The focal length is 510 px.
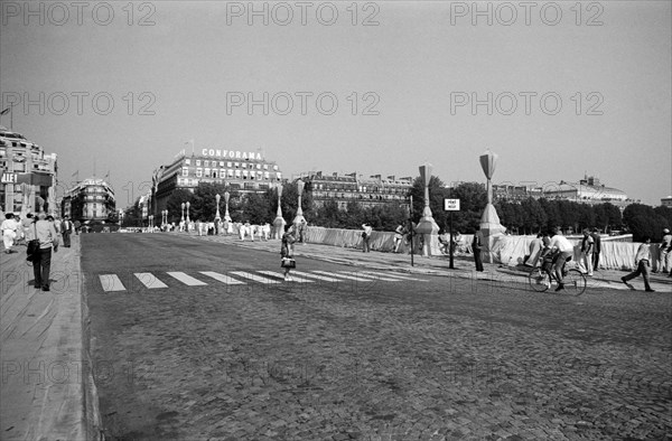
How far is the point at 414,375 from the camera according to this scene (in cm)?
549

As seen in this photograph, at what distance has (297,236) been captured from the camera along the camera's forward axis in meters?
39.5

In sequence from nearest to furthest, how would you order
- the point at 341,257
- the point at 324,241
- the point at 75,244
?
the point at 341,257 < the point at 75,244 < the point at 324,241

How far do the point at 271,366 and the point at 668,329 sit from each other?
6.96 meters

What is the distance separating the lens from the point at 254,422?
13.7ft

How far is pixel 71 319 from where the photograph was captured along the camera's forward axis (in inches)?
309

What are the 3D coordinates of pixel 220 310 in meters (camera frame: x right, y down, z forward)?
(-2.11, 1.64, 9.30)

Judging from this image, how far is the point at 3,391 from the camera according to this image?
14.5ft

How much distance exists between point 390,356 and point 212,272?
11.1m

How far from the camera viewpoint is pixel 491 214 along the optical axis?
21922mm

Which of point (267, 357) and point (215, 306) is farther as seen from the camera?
point (215, 306)

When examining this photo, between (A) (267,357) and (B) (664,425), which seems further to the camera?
(A) (267,357)

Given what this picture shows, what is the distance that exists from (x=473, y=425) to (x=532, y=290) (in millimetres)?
10919

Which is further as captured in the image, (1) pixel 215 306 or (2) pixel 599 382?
(1) pixel 215 306

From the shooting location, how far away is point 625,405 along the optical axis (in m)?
4.76

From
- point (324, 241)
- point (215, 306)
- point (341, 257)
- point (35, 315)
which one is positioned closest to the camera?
point (35, 315)

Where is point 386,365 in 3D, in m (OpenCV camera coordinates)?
(0.58, 1.66, 5.86)

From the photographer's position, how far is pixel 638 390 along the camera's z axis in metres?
5.23

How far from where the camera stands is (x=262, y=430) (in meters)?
4.02

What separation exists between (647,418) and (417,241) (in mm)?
22802

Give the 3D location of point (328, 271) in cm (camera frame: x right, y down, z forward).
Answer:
(-26, 179, 1797)

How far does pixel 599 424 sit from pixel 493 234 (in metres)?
18.4

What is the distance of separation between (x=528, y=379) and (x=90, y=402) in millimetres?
4292
